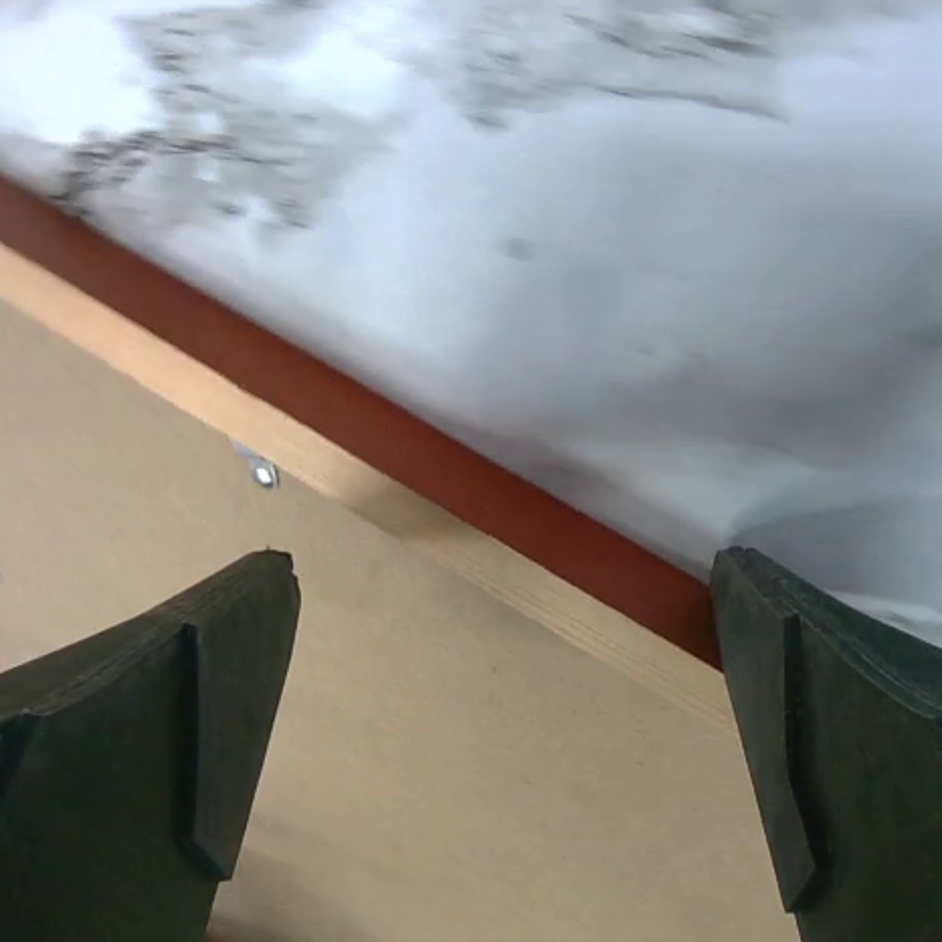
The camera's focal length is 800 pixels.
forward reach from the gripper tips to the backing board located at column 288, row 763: 0.4 in
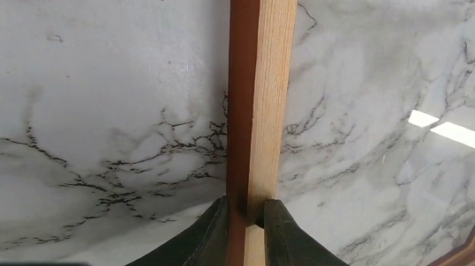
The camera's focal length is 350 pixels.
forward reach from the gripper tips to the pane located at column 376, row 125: 2.4 in
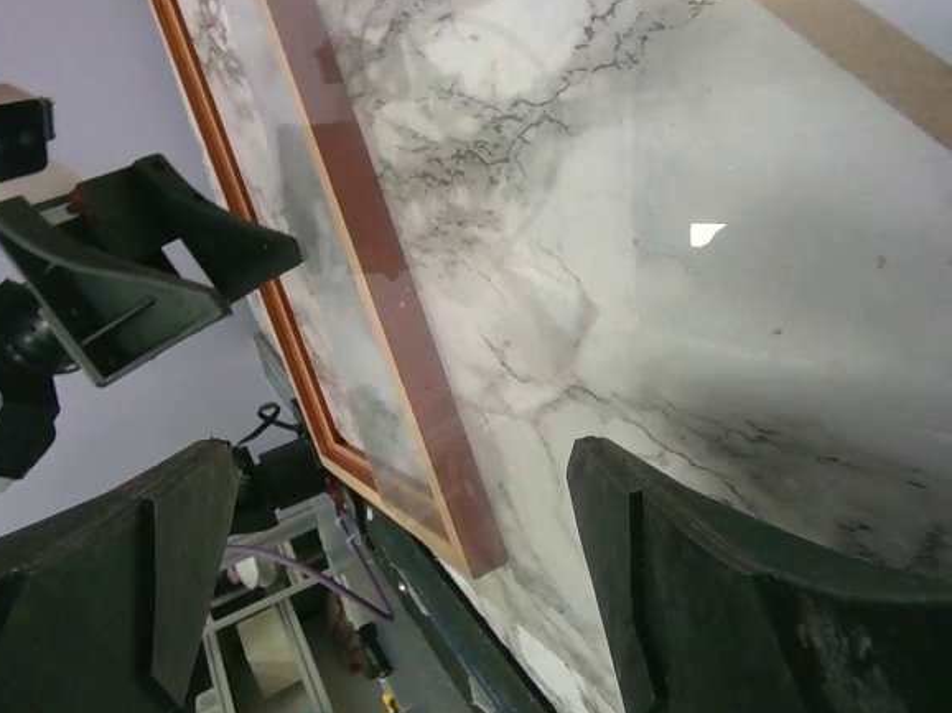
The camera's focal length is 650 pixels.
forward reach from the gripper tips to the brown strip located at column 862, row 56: 0.3 in
